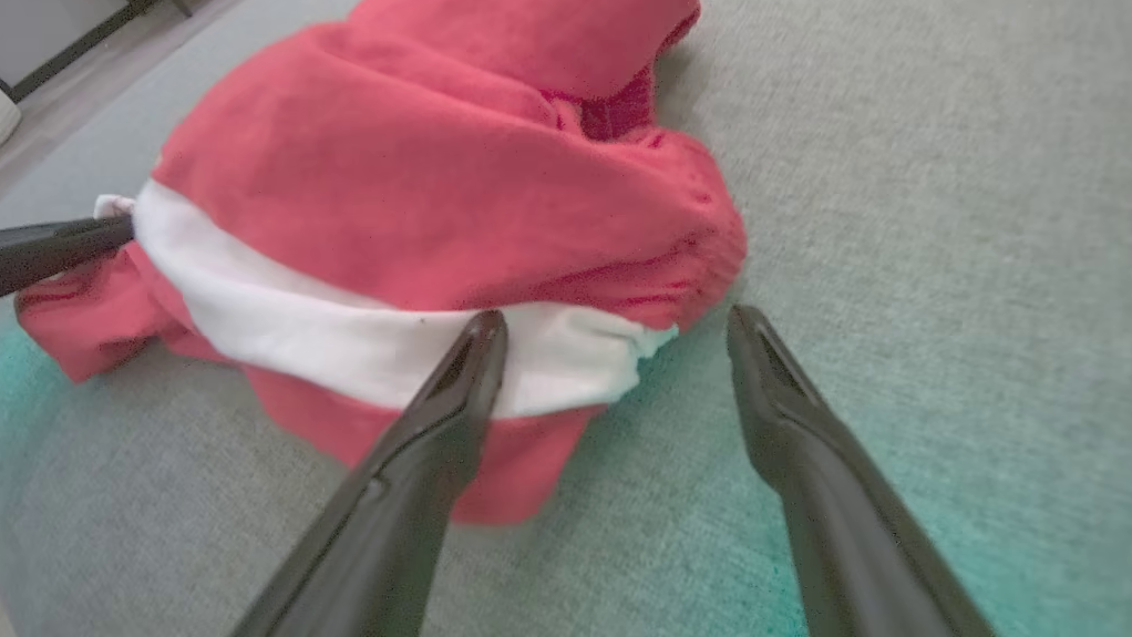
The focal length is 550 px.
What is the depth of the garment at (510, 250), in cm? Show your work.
Actual size ≈ 9.1 cm
Edge pixels: (282, 39), (635, 366)
Size in pixels = √((635 - 282)² + (366 - 39)²) = 481 px
Depth = focal length × actual size / size in pixels = 550 × 9.1 / 481 = 10.4 cm
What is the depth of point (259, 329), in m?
0.110
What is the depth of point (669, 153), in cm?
11.9
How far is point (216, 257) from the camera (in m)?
0.113
